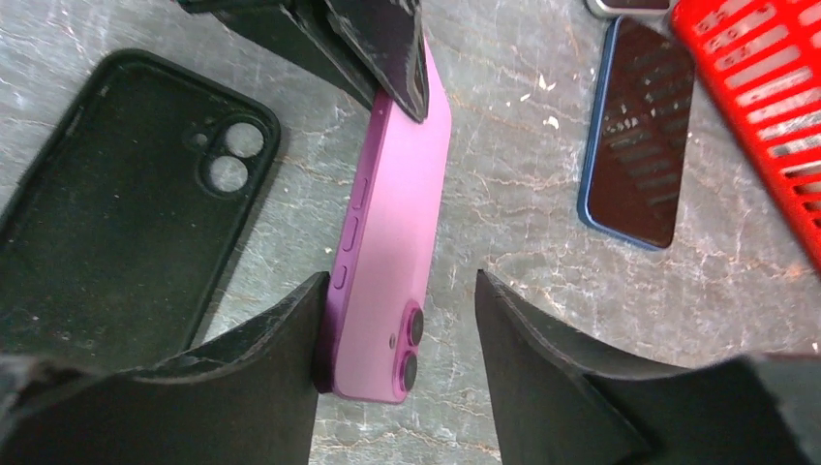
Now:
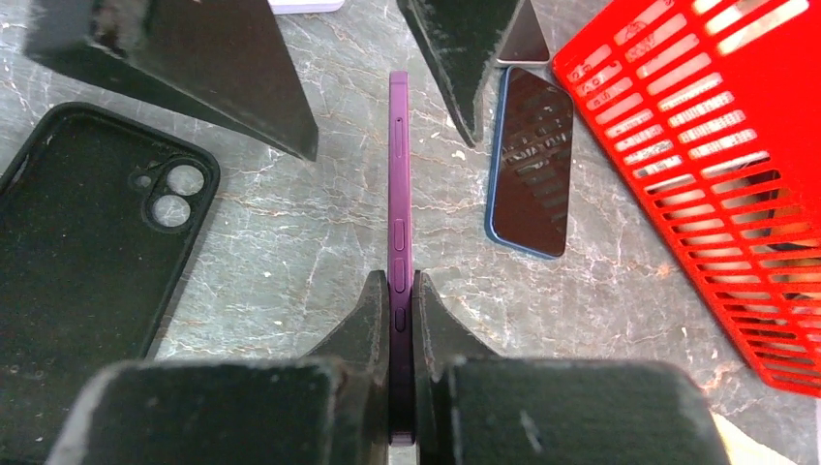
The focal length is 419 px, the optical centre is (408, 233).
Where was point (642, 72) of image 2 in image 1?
[806, 17]
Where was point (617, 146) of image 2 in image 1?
[749, 117]
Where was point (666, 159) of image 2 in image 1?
[818, 134]
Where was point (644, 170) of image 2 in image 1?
[784, 147]
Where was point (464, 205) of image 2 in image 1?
[554, 182]
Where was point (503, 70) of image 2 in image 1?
[611, 21]
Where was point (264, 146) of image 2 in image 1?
[333, 103]
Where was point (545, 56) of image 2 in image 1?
[665, 3]
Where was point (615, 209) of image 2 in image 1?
[736, 195]
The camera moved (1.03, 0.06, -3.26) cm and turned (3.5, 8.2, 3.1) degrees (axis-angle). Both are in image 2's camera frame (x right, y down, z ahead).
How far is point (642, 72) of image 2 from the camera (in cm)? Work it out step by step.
Match in image 1: (806, 17)
Lens distortion: small
Corrected for the turn = (806, 17) rotated by (-3.5, -8.2, -3.1) degrees = (687, 53)
Disparity in x = 687 - 642 = 45 px
Pixels from centre = 687 - 408 = 279 px
Depth = (focal length * move right - pixels from centre * move ahead) / disparity = (419 * 1.03 - 279 * (-3.26)) / 45 = (431.57 - (-909.54)) / 45 = 1341.11 / 45 = 29.8 cm
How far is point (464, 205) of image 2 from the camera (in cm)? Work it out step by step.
Match in image 1: (554, 182)
Lens distortion: small
Corrected for the turn = (554, 182) rotated by (-3.5, -8.2, -3.1) degrees = (487, 203)
Disparity in x = 487 - 464 = 23 px
Pixels from centre = 487 - 408 = 79 px
Depth = (focal length * move right - pixels from centre * move ahead) / disparity = (419 * 1.03 - 79 * (-3.26)) / 23 = (431.57 - (-257.54)) / 23 = 689.11 / 23 = 30.0 cm
